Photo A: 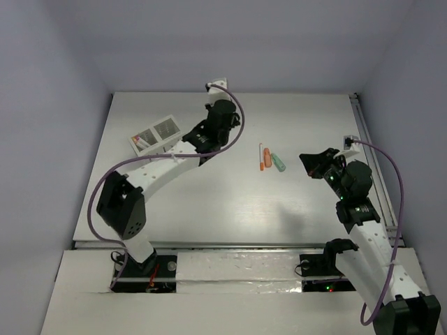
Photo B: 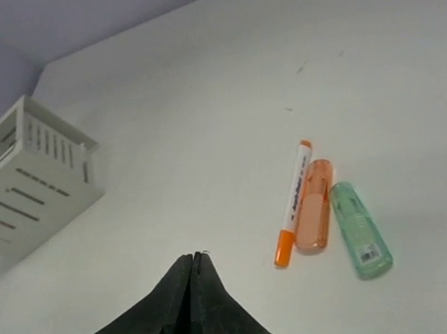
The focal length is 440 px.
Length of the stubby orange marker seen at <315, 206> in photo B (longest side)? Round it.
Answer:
9 cm
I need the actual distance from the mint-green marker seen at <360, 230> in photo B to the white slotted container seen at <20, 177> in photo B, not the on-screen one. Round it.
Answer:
41 cm
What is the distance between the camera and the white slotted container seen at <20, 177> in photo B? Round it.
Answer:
54 cm
